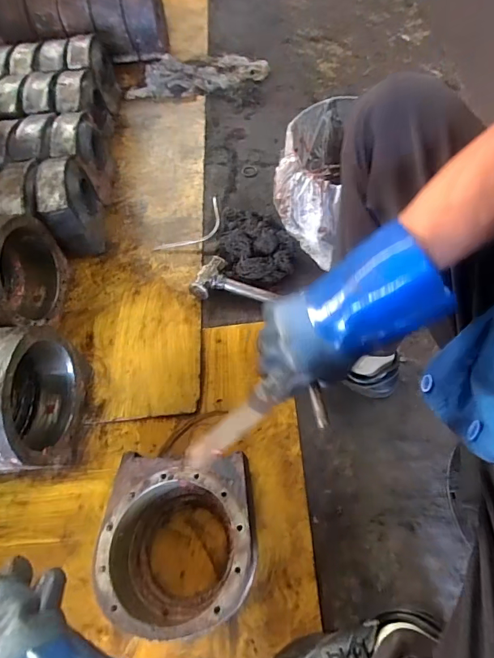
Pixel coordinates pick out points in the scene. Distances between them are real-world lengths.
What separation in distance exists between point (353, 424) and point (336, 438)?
4.0 cm

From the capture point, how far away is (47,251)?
0.895m

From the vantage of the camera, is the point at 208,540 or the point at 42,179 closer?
the point at 208,540

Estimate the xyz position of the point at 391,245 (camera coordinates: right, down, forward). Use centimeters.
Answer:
(12.7, -7.4, 34.9)

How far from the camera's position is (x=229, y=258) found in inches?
37.18

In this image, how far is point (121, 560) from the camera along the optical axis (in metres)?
0.642

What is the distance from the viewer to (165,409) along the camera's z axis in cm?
80.3

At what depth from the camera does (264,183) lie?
1.069 m

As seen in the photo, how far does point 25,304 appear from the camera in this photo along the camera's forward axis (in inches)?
35.69

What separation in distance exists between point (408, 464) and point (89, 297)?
749mm

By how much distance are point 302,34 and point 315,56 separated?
6.70 inches

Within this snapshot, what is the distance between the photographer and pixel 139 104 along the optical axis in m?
1.281

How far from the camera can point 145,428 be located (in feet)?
2.631

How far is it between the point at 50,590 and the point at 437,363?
40.8 cm

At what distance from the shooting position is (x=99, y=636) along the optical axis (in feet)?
2.182

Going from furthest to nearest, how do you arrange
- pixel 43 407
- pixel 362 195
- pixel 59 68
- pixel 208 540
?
1. pixel 59 68
2. pixel 43 407
3. pixel 208 540
4. pixel 362 195

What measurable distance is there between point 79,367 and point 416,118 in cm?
69.4

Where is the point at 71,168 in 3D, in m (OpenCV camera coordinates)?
(-0.380, -0.355, 0.914)

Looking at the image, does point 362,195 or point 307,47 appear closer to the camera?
point 362,195

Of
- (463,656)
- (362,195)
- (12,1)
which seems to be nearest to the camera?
(463,656)

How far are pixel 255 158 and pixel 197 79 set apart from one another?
0.408m

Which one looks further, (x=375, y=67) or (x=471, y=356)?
(x=375, y=67)

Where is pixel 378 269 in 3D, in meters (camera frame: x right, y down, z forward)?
(0.116, -0.053, 0.352)
